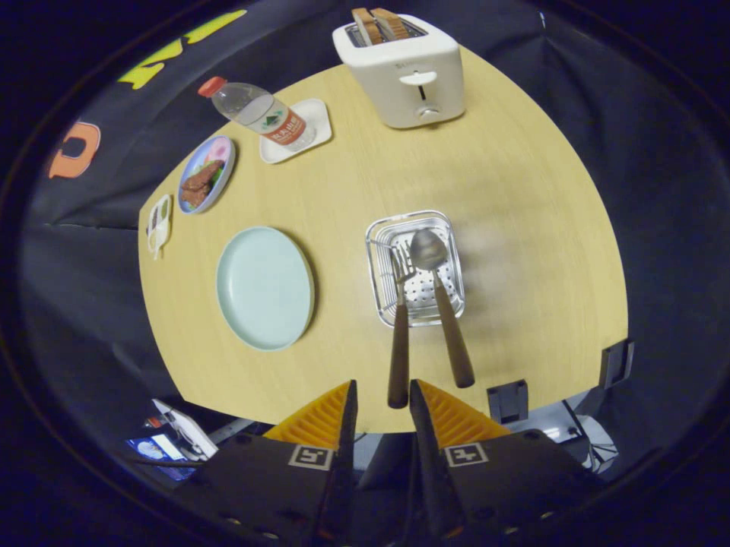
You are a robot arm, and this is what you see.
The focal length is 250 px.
Pick the nearer of the spot at x=517, y=145 and the pale plate at x=265, y=287. Answer: spot at x=517, y=145
How far is the wooden bench at x=360, y=181 from me, looking through this camera? (in cm) Just the number. Answer: 32.1
Tell me how far into the scene the spot at x=242, y=377 sits, measured from the camera. (in cm) Just the number. Answer: 40.0
The spot at x=382, y=260 or the spot at x=272, y=187: which one is farther away from the camera? Answer: spot at x=272, y=187
Could you work out the distance between the pale plate at x=265, y=287 and the wooden bench at x=360, y=181? (in cm) Just the number. Answer: 23.4
What distance is the spot at x=269, y=342 from the camera at? (in cm) Just the number. Answer: 36.3
In terms of distance from the camera, does the spot at x=509, y=421 exceed the spot at x=264, y=258? (Y/N) Answer: N
Now find how far the spot at x=382, y=260 is from the spot at x=509, y=421. (in cm) Just the number. Answer: 31.2
